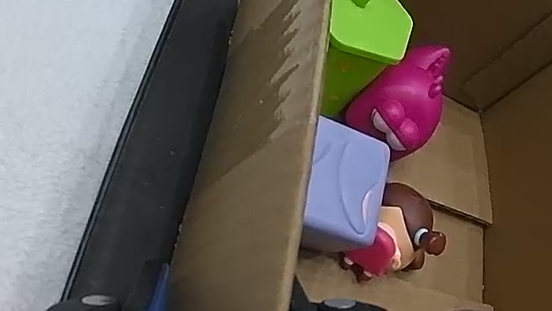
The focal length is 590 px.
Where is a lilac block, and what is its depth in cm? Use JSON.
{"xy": [351, 164], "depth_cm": 18.8}
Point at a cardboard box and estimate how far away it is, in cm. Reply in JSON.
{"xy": [530, 171], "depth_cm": 24.4}
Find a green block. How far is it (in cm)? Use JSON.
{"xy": [373, 25], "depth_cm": 21.2}
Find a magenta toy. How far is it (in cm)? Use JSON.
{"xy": [399, 107], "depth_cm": 21.8}
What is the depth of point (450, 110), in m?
0.283
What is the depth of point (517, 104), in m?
0.266
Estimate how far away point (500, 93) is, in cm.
27.7
